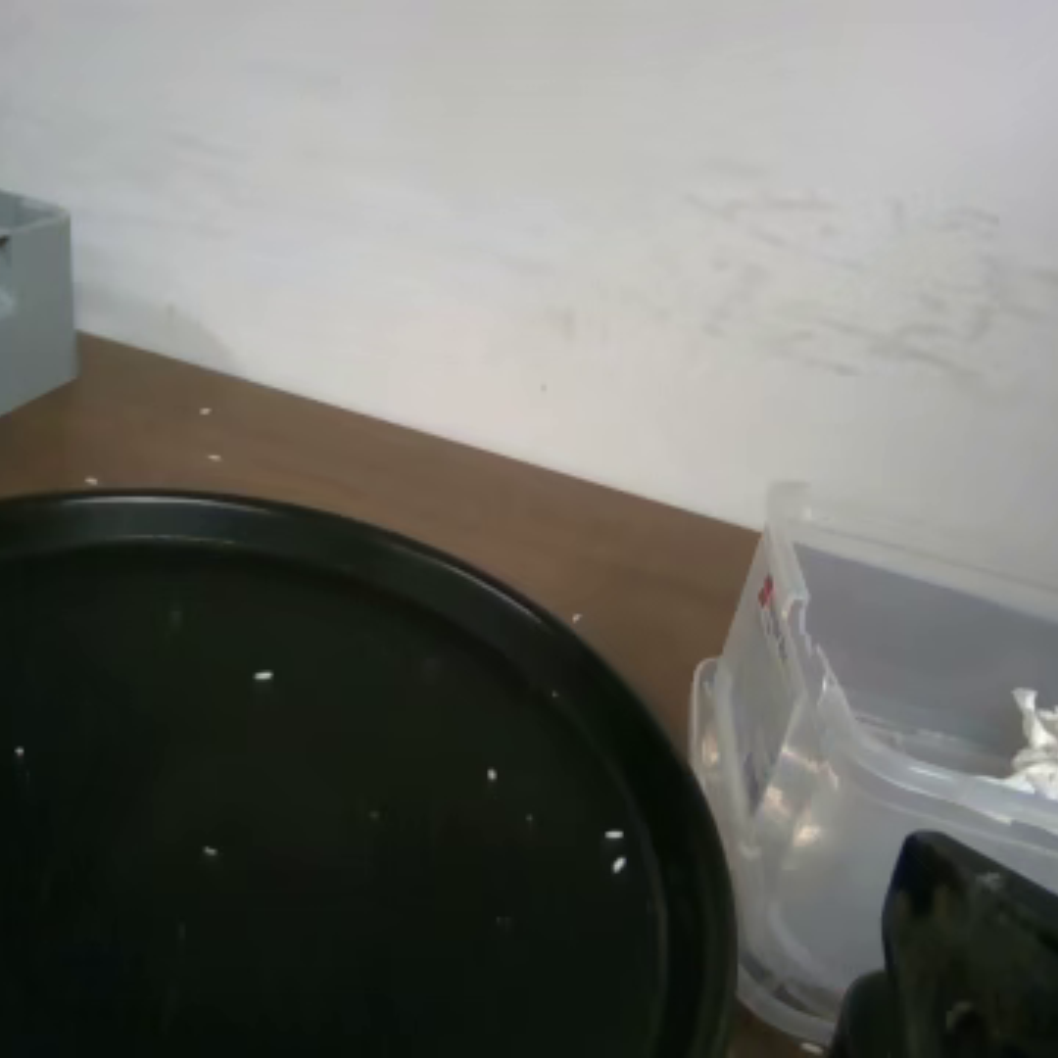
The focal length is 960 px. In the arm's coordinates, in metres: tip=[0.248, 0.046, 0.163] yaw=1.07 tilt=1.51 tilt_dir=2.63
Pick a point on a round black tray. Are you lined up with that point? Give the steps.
Round black tray: at (307, 783)
Spot straight below the gripper: below the picture
Gap right in the picture ~ -0.011 m
Gap up in the picture ~ 0.188 m
Picture right, in the arm's axes = (cos(yaw), sin(yaw)) = (cos(1.07), sin(1.07)) = (0.480, 0.877)
Picture up, in the arm's axes = (-sin(yaw), cos(yaw)) = (-0.877, 0.480)
Move = gap right * picture right + gap up * picture up = -0.011 * (0.480, 0.877) + 0.188 * (-0.877, 0.480) = (-0.170, 0.081) m
Target = tip + move = (0.248, 0.046) + (-0.170, 0.081) = (0.078, 0.127) m
Length of the move = sqrt((-0.170)**2 + 0.081**2) = 0.188 m
Lined up (within 0.02 m)? 0.188 >= 0.02, so no
